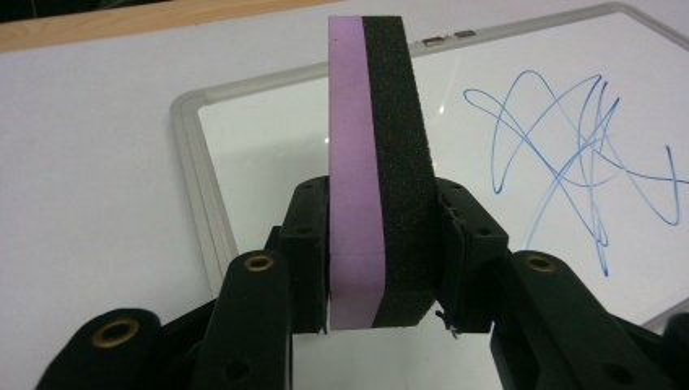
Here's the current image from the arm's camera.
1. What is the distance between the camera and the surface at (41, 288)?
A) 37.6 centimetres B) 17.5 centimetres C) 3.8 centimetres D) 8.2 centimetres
B)
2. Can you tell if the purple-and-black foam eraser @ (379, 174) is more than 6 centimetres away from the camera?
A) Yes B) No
A)
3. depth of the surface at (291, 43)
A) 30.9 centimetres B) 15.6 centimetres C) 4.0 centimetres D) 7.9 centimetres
A)
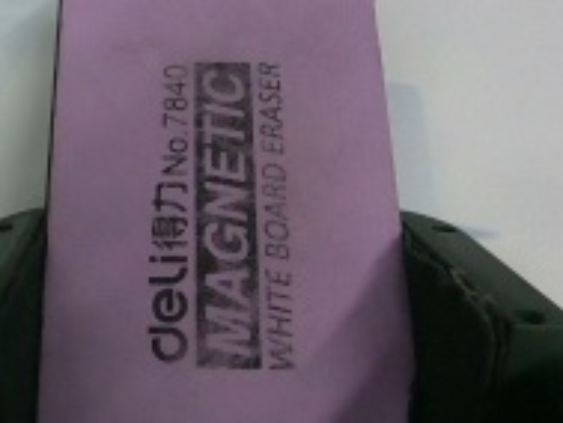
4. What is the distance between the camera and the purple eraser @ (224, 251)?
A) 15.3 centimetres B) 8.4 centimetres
B)
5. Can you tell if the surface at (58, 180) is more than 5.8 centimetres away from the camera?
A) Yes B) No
A)
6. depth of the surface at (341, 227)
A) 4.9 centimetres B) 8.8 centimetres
B)
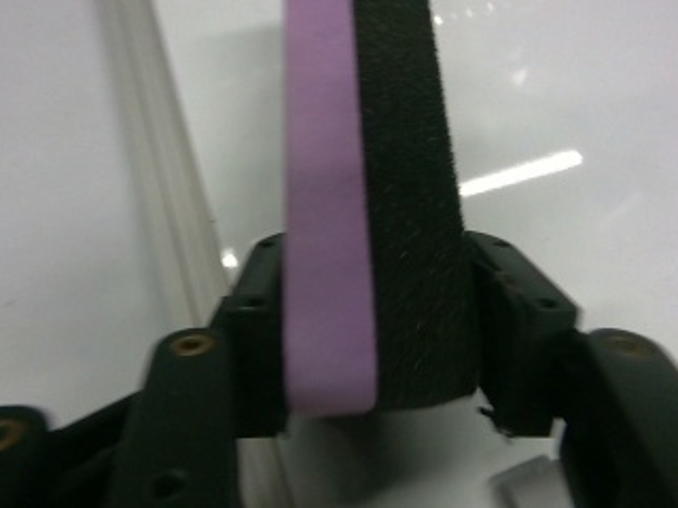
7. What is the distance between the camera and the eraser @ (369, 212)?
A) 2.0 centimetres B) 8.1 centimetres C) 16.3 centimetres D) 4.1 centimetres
B)
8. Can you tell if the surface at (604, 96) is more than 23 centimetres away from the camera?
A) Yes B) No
B)
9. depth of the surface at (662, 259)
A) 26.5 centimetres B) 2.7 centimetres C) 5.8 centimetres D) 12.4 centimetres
D)
